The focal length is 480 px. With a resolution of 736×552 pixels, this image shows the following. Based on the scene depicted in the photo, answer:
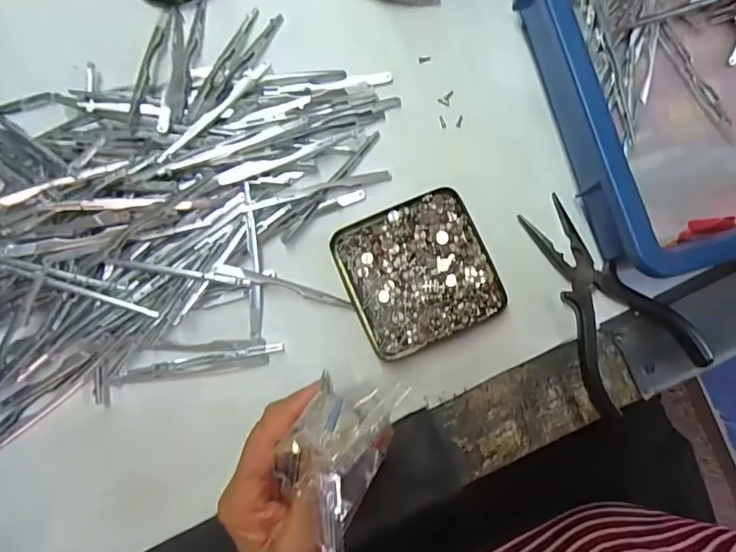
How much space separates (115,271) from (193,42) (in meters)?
0.169

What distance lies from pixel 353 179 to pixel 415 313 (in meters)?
0.102

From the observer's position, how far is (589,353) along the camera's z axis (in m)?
0.312

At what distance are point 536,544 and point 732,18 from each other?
16.48 inches

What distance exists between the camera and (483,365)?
324 mm

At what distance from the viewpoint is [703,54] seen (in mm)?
337

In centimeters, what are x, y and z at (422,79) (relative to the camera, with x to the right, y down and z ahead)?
(4.2, -14.6, 34.9)

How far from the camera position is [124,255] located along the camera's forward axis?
1.098ft

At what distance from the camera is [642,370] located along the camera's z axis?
0.315 metres

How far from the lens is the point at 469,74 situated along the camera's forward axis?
1.138 feet

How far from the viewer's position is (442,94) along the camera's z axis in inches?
13.63

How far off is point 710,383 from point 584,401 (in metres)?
0.723

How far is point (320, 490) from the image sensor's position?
0.203 metres

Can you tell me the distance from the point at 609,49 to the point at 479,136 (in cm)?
11.3

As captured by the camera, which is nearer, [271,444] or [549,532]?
[271,444]

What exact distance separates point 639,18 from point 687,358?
0.254 meters

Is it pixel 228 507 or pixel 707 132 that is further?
pixel 707 132

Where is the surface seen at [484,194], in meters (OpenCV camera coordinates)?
(0.085, -0.059, 0.337)

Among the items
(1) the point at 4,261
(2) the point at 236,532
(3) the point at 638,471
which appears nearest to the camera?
(2) the point at 236,532

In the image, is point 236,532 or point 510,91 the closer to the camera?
point 236,532

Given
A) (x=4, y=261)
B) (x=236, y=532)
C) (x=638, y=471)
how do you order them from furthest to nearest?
1. (x=638, y=471)
2. (x=4, y=261)
3. (x=236, y=532)

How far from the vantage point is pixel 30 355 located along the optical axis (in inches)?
12.82

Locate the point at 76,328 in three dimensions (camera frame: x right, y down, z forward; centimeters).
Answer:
(-18.3, 3.3, 32.5)
